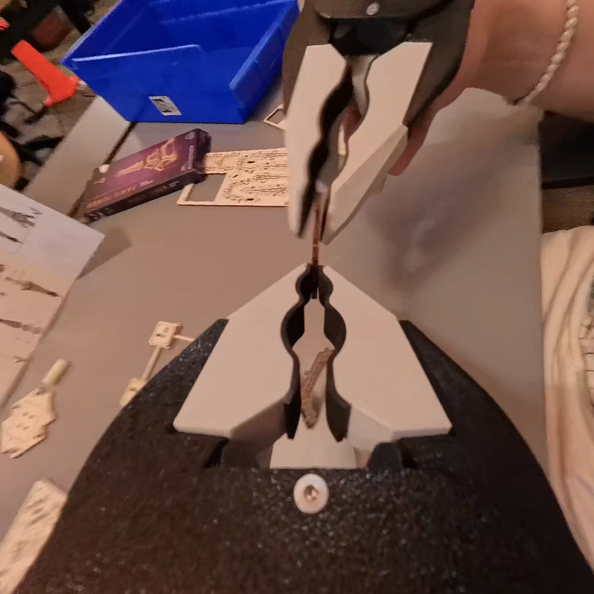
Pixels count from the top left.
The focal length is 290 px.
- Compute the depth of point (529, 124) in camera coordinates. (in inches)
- approximately 10.4in
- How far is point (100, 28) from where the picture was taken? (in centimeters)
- approximately 47.1cm
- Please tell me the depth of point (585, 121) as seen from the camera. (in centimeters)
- approximately 27.5cm
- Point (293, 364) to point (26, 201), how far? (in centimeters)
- approximately 37.9cm
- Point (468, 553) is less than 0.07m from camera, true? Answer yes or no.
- yes
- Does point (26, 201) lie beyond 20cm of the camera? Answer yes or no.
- yes
